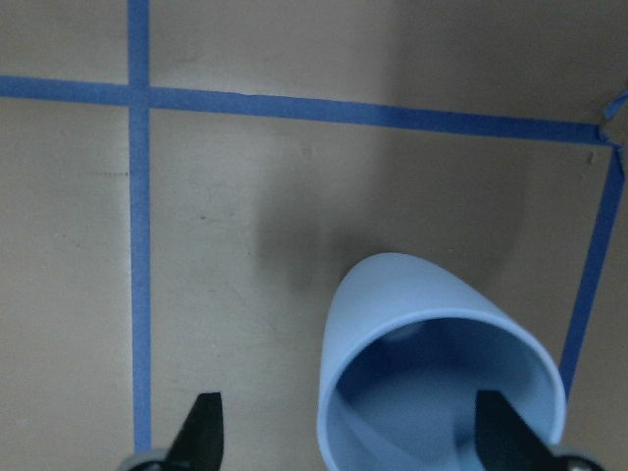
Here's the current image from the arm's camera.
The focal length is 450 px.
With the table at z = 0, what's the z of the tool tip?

88 mm

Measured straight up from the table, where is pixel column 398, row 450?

73 mm

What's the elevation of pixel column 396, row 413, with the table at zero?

50 mm

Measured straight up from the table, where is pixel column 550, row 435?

103 mm

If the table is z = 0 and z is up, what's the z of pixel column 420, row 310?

98 mm

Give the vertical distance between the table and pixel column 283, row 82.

0 mm

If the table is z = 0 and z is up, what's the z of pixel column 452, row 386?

42 mm

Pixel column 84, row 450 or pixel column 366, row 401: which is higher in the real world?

pixel column 366, row 401

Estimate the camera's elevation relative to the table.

228 mm

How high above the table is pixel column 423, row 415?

52 mm

